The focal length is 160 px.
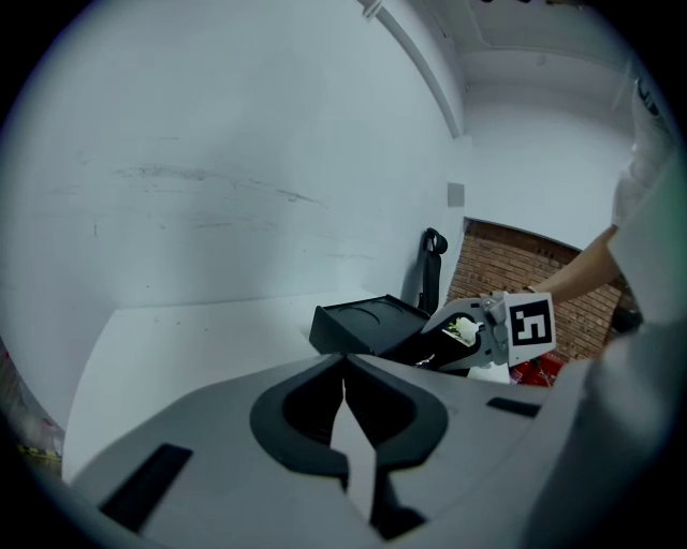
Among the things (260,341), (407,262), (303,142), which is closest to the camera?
(260,341)

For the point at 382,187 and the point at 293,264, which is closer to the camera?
the point at 293,264

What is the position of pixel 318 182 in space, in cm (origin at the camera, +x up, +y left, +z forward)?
(26.9, 7.4, 43.5)

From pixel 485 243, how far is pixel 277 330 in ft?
6.009

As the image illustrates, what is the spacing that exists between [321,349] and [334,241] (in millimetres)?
364

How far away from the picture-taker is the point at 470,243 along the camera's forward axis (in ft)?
4.467

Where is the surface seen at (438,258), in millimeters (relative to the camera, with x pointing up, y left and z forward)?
(119, -729, 1141)

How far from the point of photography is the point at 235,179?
29.5 cm

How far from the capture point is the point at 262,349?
0.259 metres

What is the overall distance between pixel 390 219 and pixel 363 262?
25.2 centimetres

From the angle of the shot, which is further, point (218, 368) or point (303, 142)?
point (303, 142)

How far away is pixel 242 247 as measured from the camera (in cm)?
35.5

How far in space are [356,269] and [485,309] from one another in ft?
1.683

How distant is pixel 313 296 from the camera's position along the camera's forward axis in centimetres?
53.1

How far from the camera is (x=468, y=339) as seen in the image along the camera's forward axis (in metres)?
0.330

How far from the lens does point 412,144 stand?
683 millimetres

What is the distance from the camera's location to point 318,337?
28.8 cm
